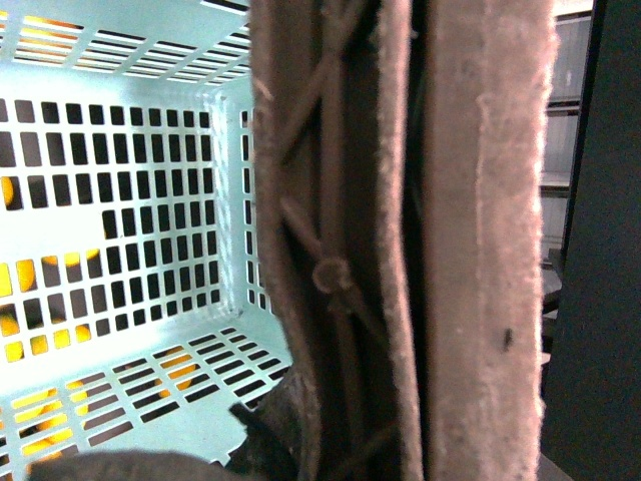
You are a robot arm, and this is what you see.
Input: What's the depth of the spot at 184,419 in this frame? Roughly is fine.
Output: 26 cm
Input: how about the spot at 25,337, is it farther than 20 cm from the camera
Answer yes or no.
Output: yes
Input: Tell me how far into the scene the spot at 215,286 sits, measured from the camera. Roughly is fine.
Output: 38 cm
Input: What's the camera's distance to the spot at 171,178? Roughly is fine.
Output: 33 cm
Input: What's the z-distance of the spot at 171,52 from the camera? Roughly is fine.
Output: 24 cm
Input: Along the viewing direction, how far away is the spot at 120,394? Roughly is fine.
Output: 28 cm
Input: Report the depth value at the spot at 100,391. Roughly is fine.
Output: 29 cm
